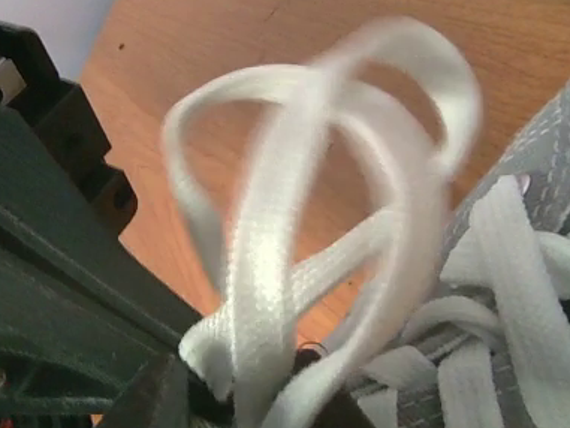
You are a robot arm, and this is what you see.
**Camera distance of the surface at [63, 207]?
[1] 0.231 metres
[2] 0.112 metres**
[2] 0.112 metres

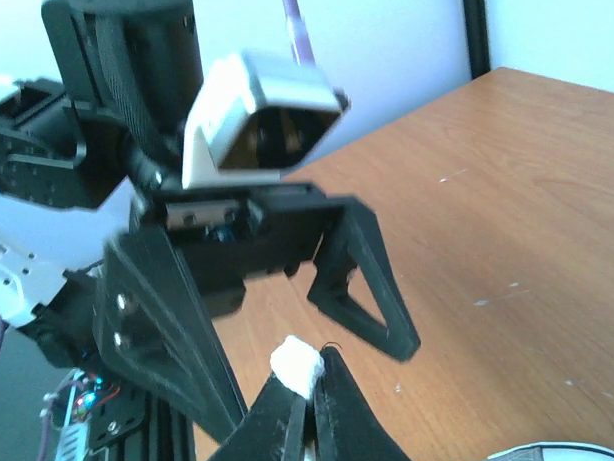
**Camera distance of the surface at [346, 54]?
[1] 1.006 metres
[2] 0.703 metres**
[2] 0.703 metres

